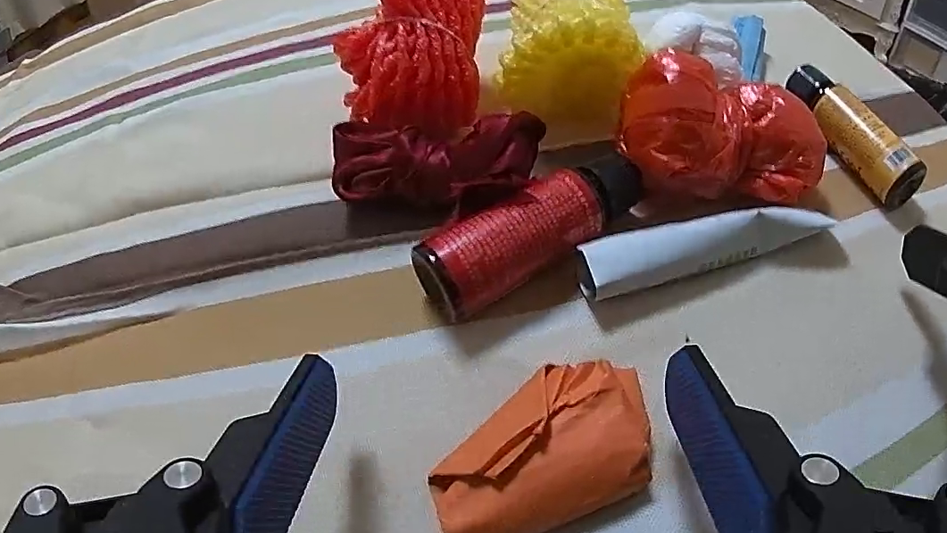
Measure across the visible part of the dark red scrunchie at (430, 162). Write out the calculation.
Real size: about 6.5 cm
Edge pixels: (333, 169), (536, 158)
Size in pixels = sqrt((536 - 333)^2 + (169 - 158)^2) = 203 px
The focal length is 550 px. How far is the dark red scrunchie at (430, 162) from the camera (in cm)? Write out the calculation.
Depth = focal length * real size / size in pixels = 550 * 6.5 / 203 = 17.6 cm
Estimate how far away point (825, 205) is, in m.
0.176
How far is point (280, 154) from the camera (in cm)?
19.9
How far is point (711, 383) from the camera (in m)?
0.096
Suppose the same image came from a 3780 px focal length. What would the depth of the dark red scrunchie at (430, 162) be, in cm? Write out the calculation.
Depth = focal length * real size / size in pixels = 3780 * 6.5 / 203 = 121.0 cm
